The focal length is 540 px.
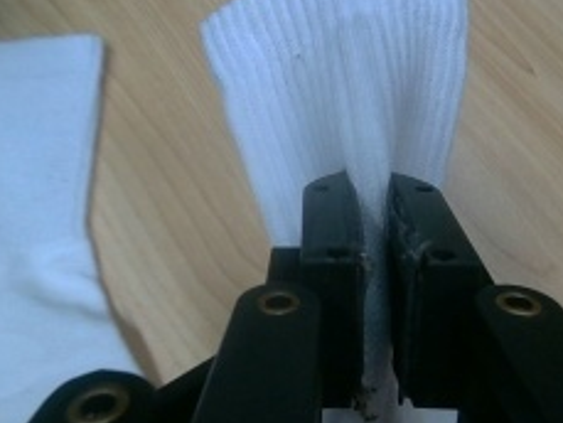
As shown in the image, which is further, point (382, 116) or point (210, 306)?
point (210, 306)

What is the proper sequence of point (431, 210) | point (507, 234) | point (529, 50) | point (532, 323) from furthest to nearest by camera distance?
1. point (529, 50)
2. point (507, 234)
3. point (431, 210)
4. point (532, 323)

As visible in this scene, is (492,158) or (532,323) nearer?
(532,323)

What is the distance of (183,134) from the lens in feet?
0.768

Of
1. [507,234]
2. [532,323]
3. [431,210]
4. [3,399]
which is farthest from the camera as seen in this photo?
[507,234]

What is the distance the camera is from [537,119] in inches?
9.14

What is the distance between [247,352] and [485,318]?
3.0 cm

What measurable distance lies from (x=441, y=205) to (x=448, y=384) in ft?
0.093

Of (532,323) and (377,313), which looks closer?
(532,323)

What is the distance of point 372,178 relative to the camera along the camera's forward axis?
0.316 ft

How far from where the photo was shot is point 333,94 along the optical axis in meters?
0.104

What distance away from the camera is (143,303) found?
0.209 meters

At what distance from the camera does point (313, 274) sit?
0.245 feet

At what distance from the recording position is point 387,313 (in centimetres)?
9.0

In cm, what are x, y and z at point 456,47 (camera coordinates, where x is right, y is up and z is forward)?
(3.8, 3.6, 11.3)

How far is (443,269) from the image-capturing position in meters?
0.073

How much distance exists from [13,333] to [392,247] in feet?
0.543

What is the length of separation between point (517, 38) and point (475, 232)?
0.103 m

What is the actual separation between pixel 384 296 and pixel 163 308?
0.442 ft

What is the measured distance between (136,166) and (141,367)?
82mm

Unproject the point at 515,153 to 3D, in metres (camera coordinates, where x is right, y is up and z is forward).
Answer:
(0.102, 0.025, 0.226)

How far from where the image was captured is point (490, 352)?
0.064 meters

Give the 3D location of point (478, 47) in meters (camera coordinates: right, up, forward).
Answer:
(0.094, 0.078, 0.246)
